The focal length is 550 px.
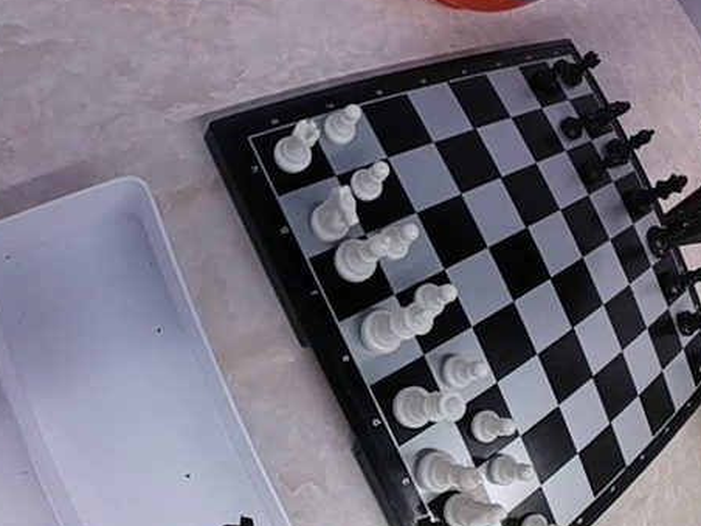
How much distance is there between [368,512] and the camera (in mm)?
242

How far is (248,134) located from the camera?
0.822 ft

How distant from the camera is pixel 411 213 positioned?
0.891 feet

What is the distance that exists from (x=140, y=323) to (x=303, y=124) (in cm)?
11.1

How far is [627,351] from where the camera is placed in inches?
12.10

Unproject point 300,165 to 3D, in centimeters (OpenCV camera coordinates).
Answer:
(-2.3, -4.5, 25.0)

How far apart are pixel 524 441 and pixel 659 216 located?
20.5 centimetres

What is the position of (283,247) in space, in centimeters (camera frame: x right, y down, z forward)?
(-3.0, -0.7, 24.3)

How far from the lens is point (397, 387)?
0.804 ft

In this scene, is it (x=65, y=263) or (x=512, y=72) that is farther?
(x=512, y=72)

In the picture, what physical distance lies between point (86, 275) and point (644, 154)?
40.2cm

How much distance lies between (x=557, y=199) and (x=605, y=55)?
19.1 cm

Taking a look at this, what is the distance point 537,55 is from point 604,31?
0.441 feet

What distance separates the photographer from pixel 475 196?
290 mm

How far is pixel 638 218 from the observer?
1.121 feet

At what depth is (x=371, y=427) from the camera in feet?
0.773

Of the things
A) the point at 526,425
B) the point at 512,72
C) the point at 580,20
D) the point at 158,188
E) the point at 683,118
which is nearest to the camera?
the point at 158,188

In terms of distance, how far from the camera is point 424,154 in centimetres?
28.5

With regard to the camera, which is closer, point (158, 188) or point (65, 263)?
point (65, 263)

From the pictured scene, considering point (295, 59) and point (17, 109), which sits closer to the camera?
point (17, 109)

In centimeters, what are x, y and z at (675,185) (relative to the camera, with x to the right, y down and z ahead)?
(21.1, -5.1, 31.1)

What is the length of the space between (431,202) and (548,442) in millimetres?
142

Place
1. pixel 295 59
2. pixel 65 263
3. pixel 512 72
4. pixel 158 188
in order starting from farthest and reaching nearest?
pixel 512 72 > pixel 295 59 > pixel 158 188 > pixel 65 263
